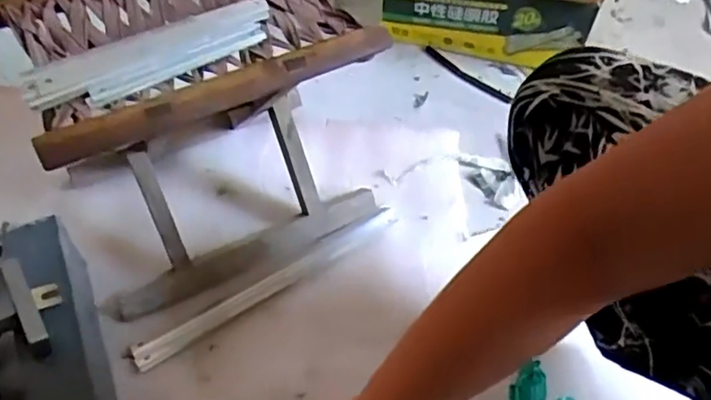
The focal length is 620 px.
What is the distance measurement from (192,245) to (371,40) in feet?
1.22

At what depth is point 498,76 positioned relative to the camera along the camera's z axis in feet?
3.17

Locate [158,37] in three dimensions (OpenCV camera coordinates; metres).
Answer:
(-0.179, -0.147, 0.563)

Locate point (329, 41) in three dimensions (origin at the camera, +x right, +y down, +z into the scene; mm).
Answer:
(-23, -145, 569)

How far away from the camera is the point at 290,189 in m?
0.81

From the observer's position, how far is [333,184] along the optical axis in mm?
801

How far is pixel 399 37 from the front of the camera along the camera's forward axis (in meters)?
1.00

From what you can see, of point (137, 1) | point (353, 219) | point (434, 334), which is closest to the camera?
point (434, 334)

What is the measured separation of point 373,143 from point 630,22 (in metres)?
0.54

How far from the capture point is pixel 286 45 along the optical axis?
573 mm

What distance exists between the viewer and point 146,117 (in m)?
0.51

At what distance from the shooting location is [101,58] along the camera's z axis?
0.55 meters

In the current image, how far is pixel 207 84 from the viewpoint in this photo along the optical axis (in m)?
0.53

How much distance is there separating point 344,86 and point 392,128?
0.316 ft

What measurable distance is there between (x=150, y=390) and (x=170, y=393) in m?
0.02

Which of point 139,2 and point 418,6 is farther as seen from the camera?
point 418,6

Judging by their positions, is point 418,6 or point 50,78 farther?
point 418,6

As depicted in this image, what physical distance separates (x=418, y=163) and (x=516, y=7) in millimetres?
280

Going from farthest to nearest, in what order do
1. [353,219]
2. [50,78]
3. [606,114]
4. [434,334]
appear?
[353,219], [50,78], [606,114], [434,334]

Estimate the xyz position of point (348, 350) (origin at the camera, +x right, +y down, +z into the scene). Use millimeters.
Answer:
(-7, 158, 655)

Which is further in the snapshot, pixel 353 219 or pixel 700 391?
pixel 353 219

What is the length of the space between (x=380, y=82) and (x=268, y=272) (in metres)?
0.37

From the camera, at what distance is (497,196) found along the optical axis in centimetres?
81.6
